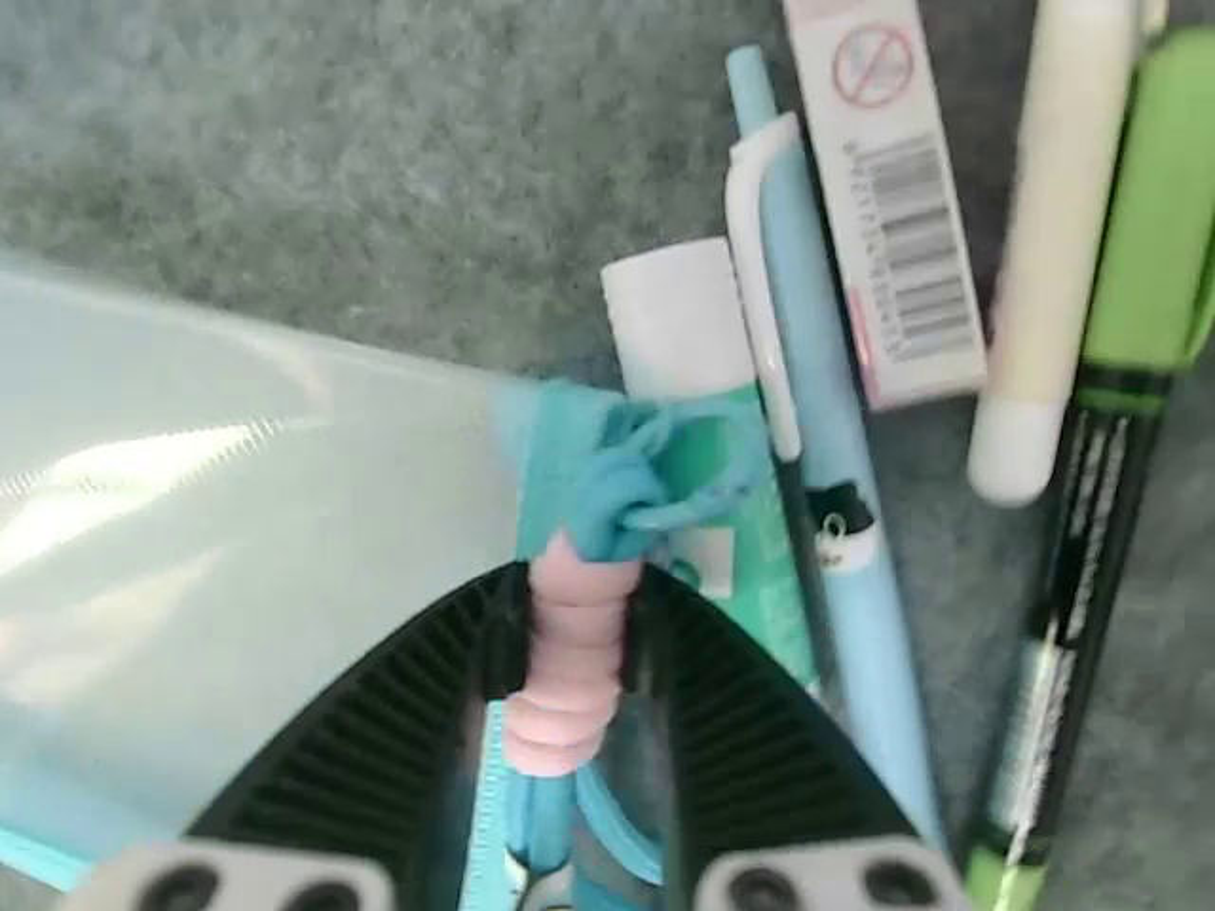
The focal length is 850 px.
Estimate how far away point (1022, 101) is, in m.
0.129
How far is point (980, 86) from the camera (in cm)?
13.0
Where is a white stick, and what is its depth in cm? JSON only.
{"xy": [1064, 228], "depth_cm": 12.3}
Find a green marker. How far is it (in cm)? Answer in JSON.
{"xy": [1122, 380], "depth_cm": 12.4}
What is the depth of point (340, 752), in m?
0.089
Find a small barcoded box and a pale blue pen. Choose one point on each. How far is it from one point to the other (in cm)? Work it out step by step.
Small barcoded box: pixel (902, 188), depth: about 12.6 cm
Pale blue pen: pixel (826, 492), depth: about 13.7 cm
Offset in the image plane: about 4.6 cm
Depth offset = 13.7 - 12.6 = 1.1 cm
Total distance = sqrt(offset in the image plane^2 + depth offset^2) = sqrt(4.6^2 + 1.1^2) = 4.7 cm
